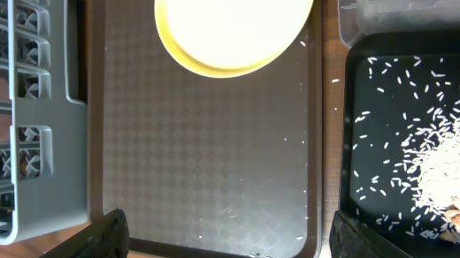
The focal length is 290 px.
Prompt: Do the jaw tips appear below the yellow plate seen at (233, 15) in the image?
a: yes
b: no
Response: a

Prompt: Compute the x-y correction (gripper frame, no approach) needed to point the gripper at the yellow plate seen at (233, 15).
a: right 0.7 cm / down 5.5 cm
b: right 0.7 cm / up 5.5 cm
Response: b

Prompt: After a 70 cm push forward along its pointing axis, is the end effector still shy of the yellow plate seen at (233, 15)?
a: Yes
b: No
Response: b

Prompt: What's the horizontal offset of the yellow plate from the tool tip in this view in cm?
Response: right 0.7 cm

